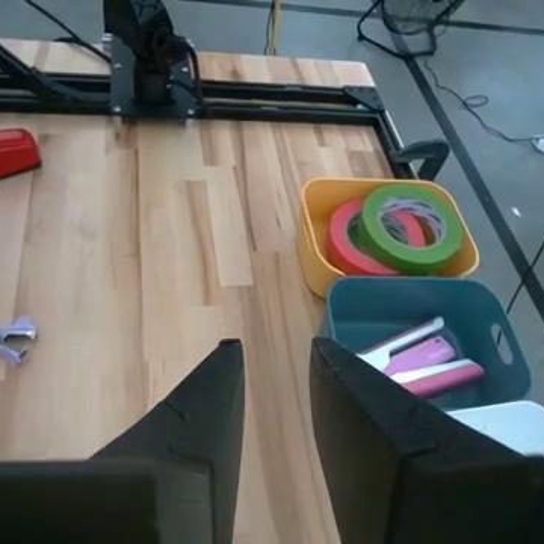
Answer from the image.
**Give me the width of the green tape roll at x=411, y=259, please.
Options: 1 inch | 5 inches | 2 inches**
5 inches

